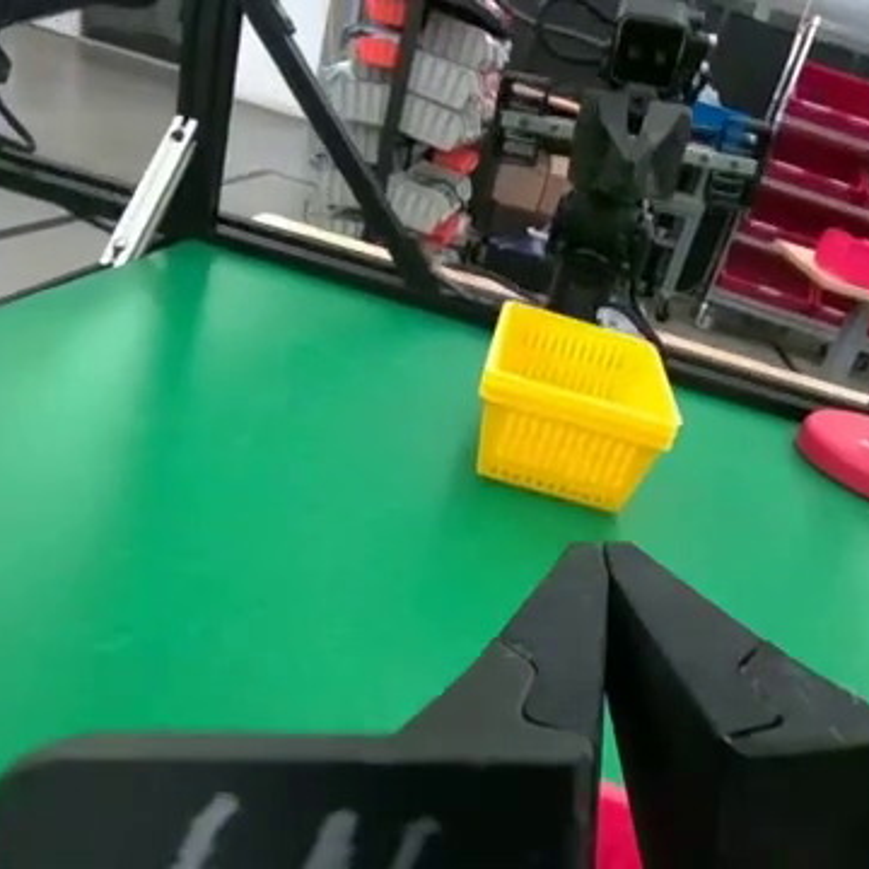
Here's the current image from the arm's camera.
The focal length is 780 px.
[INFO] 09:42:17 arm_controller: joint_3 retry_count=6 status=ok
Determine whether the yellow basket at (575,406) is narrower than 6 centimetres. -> No.
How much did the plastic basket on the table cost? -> I can't tell the basket's price from the photo.
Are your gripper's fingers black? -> Yes, they are.
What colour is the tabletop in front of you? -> Green.
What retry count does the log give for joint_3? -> The log gives a retry count of 6 for joint_3.
